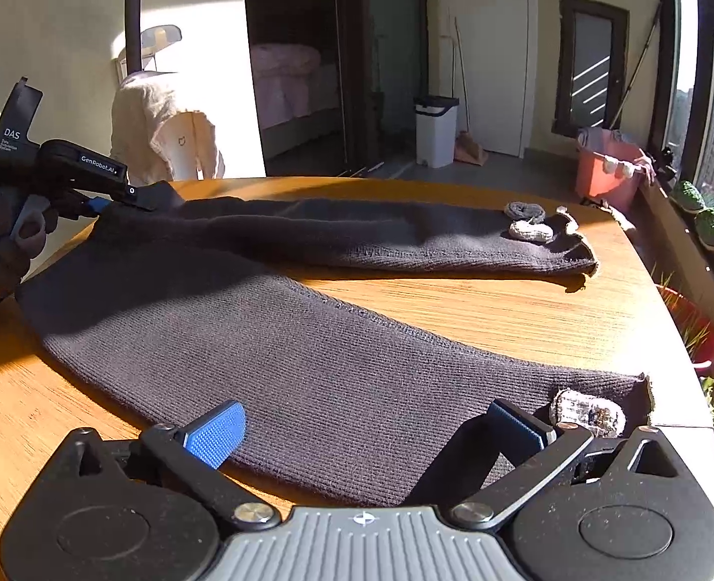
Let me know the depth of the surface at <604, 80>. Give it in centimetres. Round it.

166

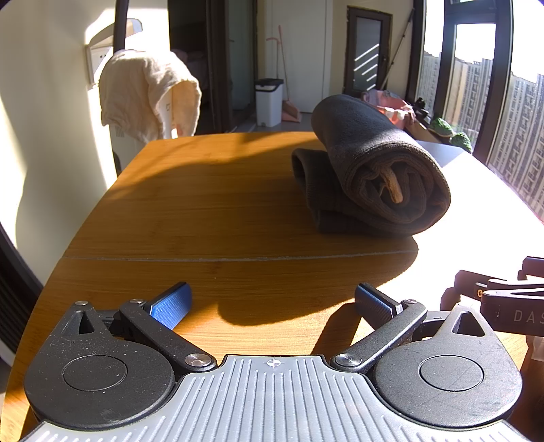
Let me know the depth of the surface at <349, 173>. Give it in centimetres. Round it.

16

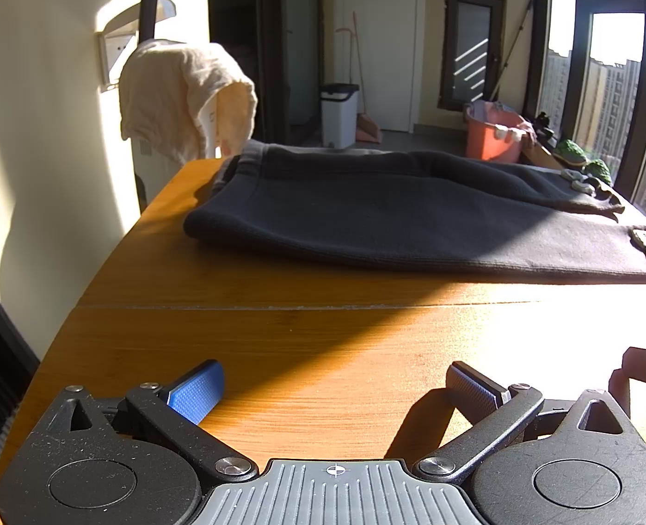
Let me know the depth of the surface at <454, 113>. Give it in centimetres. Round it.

227

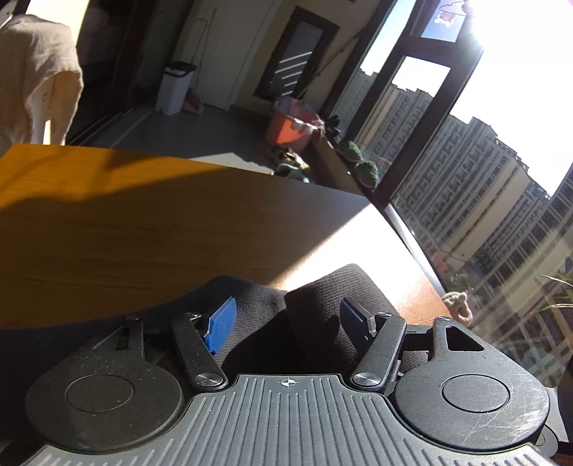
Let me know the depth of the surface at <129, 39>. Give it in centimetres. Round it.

99

